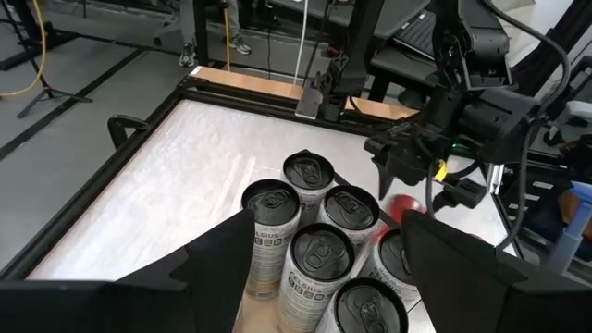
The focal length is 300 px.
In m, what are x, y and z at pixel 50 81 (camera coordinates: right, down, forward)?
(-1.723, -0.607, 2.053)

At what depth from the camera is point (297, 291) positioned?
0.803 ft

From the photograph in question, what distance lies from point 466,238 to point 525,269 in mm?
18

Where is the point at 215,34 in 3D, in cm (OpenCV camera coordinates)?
(-75.2, -121.2, 267.9)

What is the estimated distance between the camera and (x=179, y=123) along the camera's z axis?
647 mm

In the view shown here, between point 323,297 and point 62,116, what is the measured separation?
219.9cm

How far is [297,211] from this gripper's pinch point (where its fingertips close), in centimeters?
15.9

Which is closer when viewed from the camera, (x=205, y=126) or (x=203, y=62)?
(x=205, y=126)

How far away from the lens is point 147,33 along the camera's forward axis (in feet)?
9.173

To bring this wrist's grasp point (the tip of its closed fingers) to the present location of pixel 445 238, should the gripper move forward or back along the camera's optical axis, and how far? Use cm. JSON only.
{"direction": "back", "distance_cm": 3.0}

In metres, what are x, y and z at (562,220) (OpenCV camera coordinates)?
(0.844, 0.164, 0.945)

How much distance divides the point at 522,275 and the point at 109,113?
225.2cm

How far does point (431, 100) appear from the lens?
393mm

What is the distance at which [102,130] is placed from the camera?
1.772 m

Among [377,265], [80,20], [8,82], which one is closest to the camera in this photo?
[377,265]

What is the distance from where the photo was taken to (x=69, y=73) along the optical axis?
2.159 m

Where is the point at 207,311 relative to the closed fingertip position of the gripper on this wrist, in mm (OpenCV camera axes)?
(-30, 12, -44)

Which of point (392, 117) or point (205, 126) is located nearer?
point (205, 126)

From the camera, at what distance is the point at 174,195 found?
1.667ft

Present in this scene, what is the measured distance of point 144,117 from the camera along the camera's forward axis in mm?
1908

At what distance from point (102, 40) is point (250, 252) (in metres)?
3.226

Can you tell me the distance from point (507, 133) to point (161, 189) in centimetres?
50.7

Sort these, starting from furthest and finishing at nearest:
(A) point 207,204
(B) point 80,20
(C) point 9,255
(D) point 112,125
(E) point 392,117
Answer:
(B) point 80,20
(C) point 9,255
(E) point 392,117
(D) point 112,125
(A) point 207,204

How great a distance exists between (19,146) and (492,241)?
2150 millimetres

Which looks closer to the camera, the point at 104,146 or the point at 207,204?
the point at 207,204

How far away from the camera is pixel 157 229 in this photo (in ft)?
1.501

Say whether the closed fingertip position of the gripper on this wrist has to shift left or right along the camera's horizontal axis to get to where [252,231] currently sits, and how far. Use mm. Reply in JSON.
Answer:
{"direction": "left", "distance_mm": 26}
